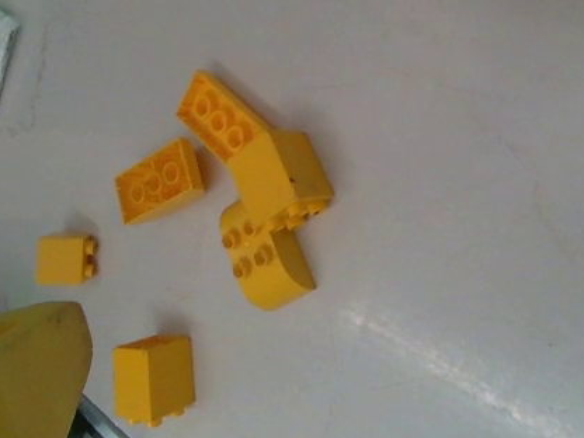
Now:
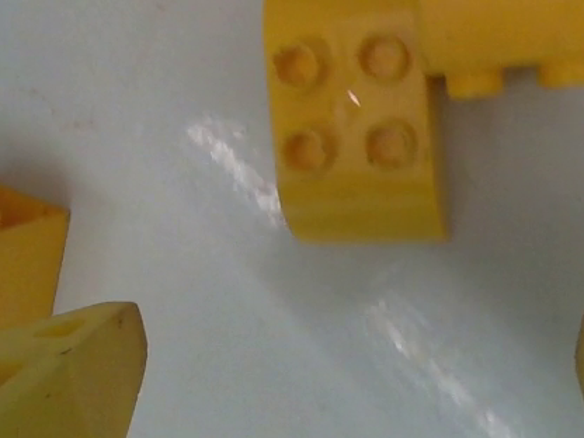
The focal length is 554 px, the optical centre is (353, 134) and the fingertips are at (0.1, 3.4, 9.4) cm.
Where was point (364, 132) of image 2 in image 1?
[253, 254]
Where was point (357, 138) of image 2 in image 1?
[252, 257]
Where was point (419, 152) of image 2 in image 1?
[273, 255]
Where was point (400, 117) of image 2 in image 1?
[262, 245]
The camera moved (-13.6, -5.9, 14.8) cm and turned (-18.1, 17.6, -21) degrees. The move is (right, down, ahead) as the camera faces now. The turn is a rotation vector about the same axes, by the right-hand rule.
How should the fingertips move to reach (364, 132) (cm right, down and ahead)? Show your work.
In image 1: (253, 254)
Lens distortion: small
Corrected for the turn = (253, 254) rotated by (18.1, -17.6, 21) degrees = (56, 1)
Disparity in x = 56 - 364 = -308 px
Pixels from centre = 56 - 353 = -297 px
Depth = (focal length · move right - pixels from centre · move ahead) / disparity = (554 · (-13.6) - (-297) · 14.8) / (-308) = (-7534.4 - (-4395.6)) / (-308) = -3138.8 / (-308) = 10.2 cm
Right of the camera = (x - centre x) · depth / focal length = (364 - 353) · 10.2 / 554 = 0.2 cm
Down from the camera = (y - centre y) · depth / focal length = (132 - 134) · 10.2 / 554 = 0.0 cm
From the fingertips = (right, down, depth) - fingertips = (0.2, 0.0, 10.2) - (0.1, 3.4, 9.4) = (0.1, -3.4, 0.8) cm
If I closed now, would that point be between the fingertips? no
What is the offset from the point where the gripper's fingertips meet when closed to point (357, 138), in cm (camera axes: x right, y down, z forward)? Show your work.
In image 1: (252, 257)
Lens distortion: small
Corrected for the turn = (252, 257) rotated by (18.1, -17.6, 21) degrees = (54, 3)
Disparity in x = 54 - 357 = -303 px
Pixels from centre = 54 - 353 = -299 px
Depth = (focal length · move right - pixels from centre · move ahead) / disparity = (554 · (-13.6) - (-299) · 14.8) / (-303) = (-7534.4 - (-4425.2)) / (-303) = -3109.2 / (-303) = 10.3 cm
Right of the camera = (x - centre x) · depth / focal length = (357 - 353) · 10.3 / 554 = 0.1 cm
Down from the camera = (y - centre y) · depth / focal length = (138 - 134) · 10.3 / 554 = 0.1 cm
From the fingertips = (right, down, depth) - fingertips = (0.1, 0.1, 10.3) - (0.1, 3.4, 9.4) = (0.0, -3.3, 0.9) cm
If I closed now, would that point be between the fingertips? no
